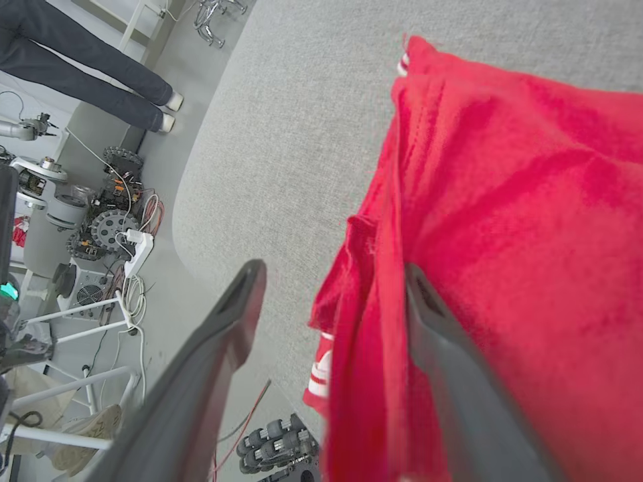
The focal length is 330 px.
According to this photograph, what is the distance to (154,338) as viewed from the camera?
131.8 centimetres

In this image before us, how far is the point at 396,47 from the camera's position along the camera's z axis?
0.20m

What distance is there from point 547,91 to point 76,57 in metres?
1.84

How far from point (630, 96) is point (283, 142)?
0.719 feet

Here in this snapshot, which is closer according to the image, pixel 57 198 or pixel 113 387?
pixel 113 387

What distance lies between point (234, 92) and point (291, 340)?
0.31 metres

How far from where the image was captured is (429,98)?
0.12 metres

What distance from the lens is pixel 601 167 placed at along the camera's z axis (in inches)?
4.06

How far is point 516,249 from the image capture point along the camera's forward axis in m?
0.11

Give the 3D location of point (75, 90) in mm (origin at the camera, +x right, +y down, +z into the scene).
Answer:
(-1079, -660, 1389)

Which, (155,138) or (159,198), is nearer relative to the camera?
(159,198)

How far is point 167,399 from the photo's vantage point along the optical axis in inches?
2.42

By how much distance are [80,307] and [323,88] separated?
1.96m

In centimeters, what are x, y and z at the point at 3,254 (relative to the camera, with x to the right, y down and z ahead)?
(-19.1, 0.8, 18.8)

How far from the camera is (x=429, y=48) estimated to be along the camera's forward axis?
0.14 m

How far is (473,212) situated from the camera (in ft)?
0.37

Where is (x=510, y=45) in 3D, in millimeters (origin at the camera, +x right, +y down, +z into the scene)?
(89, -92, 152)

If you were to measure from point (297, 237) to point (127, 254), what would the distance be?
177.7cm

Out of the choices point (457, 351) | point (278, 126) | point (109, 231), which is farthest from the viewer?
point (109, 231)

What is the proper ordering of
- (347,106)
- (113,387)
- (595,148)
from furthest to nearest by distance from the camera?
(113,387) > (347,106) > (595,148)

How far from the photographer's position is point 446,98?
11.9cm

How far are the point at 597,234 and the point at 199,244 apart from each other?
356 mm

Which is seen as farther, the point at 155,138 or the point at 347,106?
the point at 155,138
